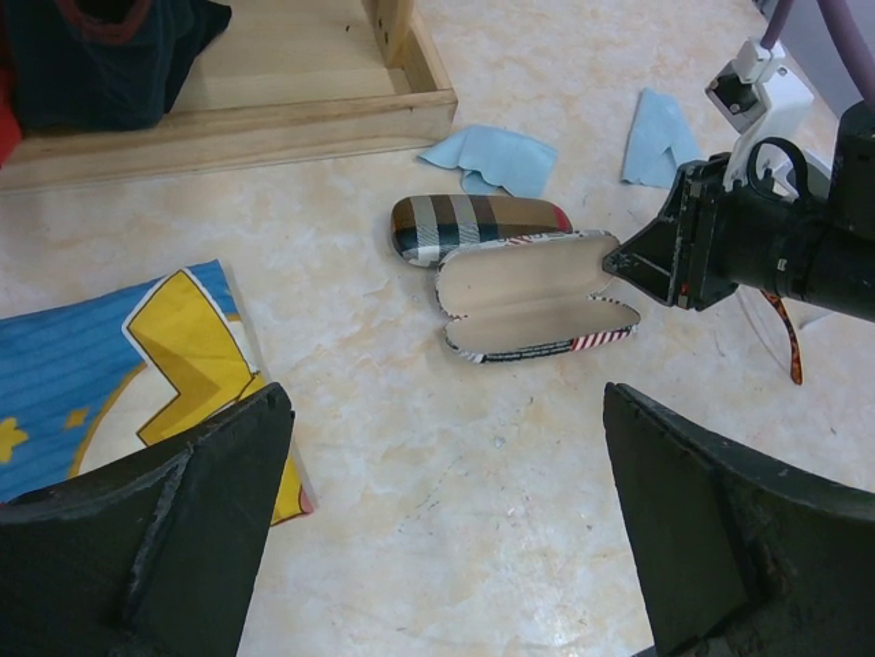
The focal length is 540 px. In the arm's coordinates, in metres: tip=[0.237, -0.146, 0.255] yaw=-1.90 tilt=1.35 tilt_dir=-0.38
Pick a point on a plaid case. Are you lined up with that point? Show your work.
Plaid case: at (435, 225)
Going straight down, the gripper lands at: (371, 518)
Gap right in the image ≈ 0.033 m
Gap up in the image ≈ 0.215 m
Image right, in the arm's axes = (cos(yaw), sin(yaw)) = (cos(-1.90), sin(-1.90)) = (-0.323, -0.946)
Image up, in the arm's axes = (-sin(yaw), cos(yaw)) = (0.946, -0.323)
Move = gap right * image right + gap up * image up = 0.033 * (-0.323, -0.946) + 0.215 * (0.946, -0.323) = (0.193, -0.101) m
New position = tip + move = (0.237, -0.146) + (0.193, -0.101) = (0.430, -0.247) m
Length of the move = sqrt(0.193^2 + (-0.101)^2) = 0.218 m
Lined up (within 0.02 m)? 0.218 >= 0.02, so no
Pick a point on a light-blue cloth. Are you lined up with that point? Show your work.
Light-blue cloth: at (496, 158)
Going straight down, the gripper lands at: (371, 518)
Gap right in the image ≈ 0.095 m
Gap up in the image ≈ 0.322 m
Image right, in the arm's axes = (cos(yaw), sin(yaw)) = (cos(-1.90), sin(-1.90)) = (-0.323, -0.946)
Image up, in the arm's axes = (-sin(yaw), cos(yaw)) = (0.946, -0.323)
Move = gap right * image right + gap up * image up = 0.095 * (-0.323, -0.946) + 0.322 * (0.946, -0.323) = (0.274, -0.194) m
New position = tip + move = (0.237, -0.146) + (0.274, -0.194) = (0.511, -0.340) m
Length of the move = sqrt(0.274^2 + (-0.194)^2) = 0.336 m
Lined up (within 0.02 m)? 0.336 >= 0.02, so no
